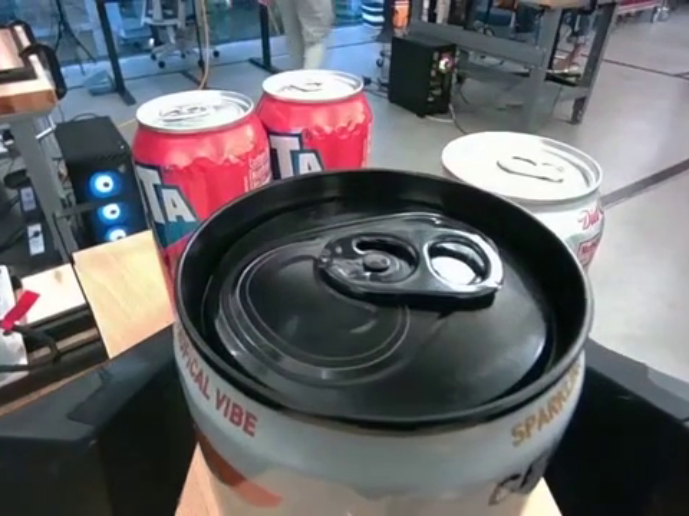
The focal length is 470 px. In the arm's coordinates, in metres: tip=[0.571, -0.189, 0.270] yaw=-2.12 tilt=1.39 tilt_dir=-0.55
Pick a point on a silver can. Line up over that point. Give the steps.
Silver can: pixel (527, 166)
Going straight down, the gripper lands at: (366, 332)
Gap right in the image ~ 0.062 m
Gap up in the image ~ 0.071 m
Image right, in the arm's axes = (cos(yaw), sin(yaw)) = (cos(-2.12), sin(-2.12)) = (-0.522, -0.853)
Image up, in the arm's axes = (-sin(yaw), cos(yaw)) = (0.853, -0.522)
Move = gap right * image right + gap up * image up = 0.062 * (-0.522, -0.853) + 0.071 * (0.853, -0.522) = (0.028, -0.090) m
New position = tip + move = (0.571, -0.189) + (0.028, -0.090) = (0.599, -0.279) m
Length of the move = sqrt(0.028**2 + (-0.090)**2) = 0.094 m
Already lined up (within 0.02 m)? 0.094 >= 0.02, so no
